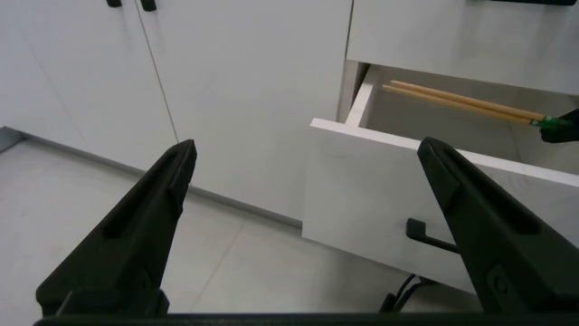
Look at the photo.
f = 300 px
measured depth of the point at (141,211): 9 cm.
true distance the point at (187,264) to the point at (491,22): 79 cm.
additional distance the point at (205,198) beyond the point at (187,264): 13 cm.
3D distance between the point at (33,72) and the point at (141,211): 96 cm.
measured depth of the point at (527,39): 37 cm.
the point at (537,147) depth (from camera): 50 cm.
